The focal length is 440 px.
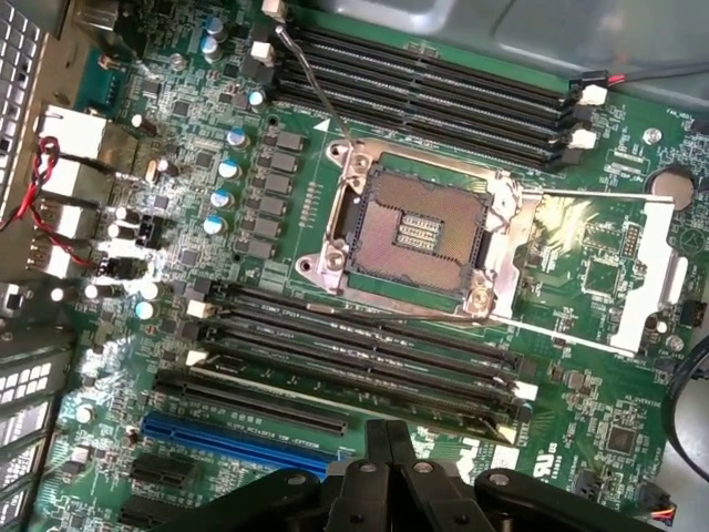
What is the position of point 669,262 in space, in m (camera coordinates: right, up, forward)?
(0.114, 0.003, 0.156)

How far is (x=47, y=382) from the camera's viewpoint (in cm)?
19.1

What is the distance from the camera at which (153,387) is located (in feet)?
0.639

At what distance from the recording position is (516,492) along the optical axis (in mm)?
94

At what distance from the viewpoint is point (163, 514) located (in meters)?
0.197

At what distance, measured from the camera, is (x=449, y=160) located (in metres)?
0.209

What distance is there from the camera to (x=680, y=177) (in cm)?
20.5

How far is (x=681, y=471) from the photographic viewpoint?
21.1 centimetres

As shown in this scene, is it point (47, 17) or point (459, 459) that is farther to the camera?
point (459, 459)

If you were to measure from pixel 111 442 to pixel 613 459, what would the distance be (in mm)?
240

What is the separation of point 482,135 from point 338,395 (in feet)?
0.451

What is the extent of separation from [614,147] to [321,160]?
0.466 feet

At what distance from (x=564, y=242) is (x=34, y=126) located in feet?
0.772

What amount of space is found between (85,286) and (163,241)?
0.042 metres

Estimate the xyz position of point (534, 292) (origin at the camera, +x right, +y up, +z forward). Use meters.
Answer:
(0.087, -0.010, 0.209)

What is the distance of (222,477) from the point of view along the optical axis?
205 millimetres

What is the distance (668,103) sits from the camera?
20.7cm

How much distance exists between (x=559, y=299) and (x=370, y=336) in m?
0.093

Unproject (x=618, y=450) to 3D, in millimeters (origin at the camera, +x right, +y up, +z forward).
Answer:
(128, -87, 209)

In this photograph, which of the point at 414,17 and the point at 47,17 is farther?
the point at 414,17
